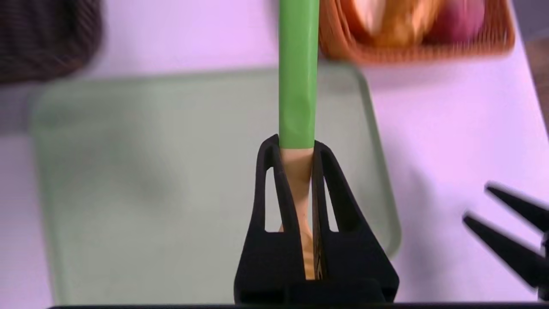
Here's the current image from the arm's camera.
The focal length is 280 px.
Input: If I'm looking through this camera, how far away is the spoon at (297, 107)? Reply in plain English.
Output: About 123 mm.
Input: For this photo, is point (246, 29) or point (488, 178) closer to the camera? Reply in plain English.
Output: point (246, 29)
Input: How much distance separates the camera from point (129, 139)? Reply in plain English.
Output: 288 mm.
Input: Could you estimate how far point (31, 132) is from the camera? Reply in plain English.
Output: It's about 261 mm away.
Input: Who's farther from the camera here, point (29, 280) or point (450, 111)? Reply in plain English.
Output: Looks like point (450, 111).
Input: What's the depth to point (112, 292)? Reply in plain English.
Output: 263 mm or so.
